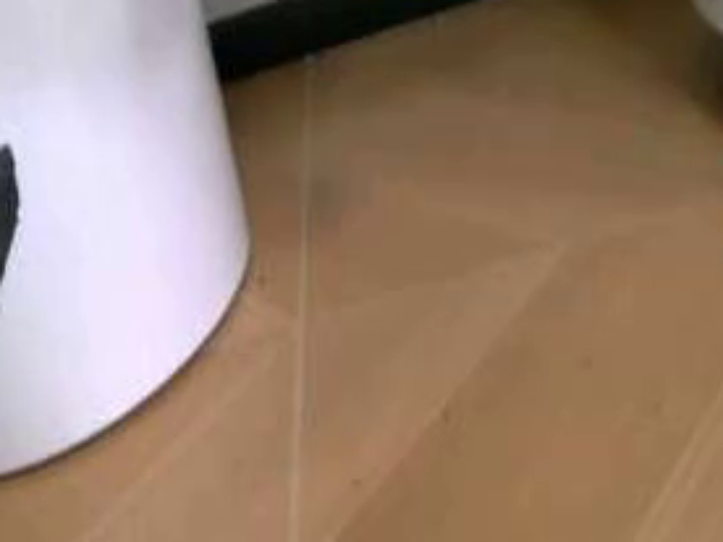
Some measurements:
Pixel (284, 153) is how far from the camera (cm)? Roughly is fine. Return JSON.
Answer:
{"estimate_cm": 86}
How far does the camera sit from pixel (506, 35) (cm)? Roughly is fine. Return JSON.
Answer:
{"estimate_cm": 92}
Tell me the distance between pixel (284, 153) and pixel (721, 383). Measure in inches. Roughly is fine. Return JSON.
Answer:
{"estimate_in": 18}
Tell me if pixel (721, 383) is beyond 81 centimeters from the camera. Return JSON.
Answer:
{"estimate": false}
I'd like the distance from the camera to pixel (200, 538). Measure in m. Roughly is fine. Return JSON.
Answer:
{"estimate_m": 0.53}
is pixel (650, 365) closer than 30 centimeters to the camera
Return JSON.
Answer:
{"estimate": false}
